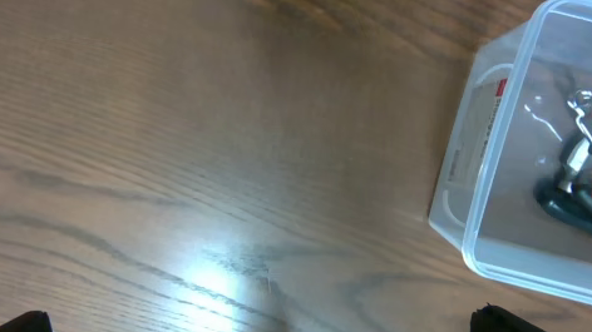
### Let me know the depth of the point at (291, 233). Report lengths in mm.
359 millimetres

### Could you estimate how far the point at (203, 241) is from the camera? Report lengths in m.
0.354 metres

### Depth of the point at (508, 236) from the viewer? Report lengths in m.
0.371 metres

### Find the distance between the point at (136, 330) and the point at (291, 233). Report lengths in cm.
16.7 centimetres

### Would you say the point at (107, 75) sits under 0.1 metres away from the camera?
no

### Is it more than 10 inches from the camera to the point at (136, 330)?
yes

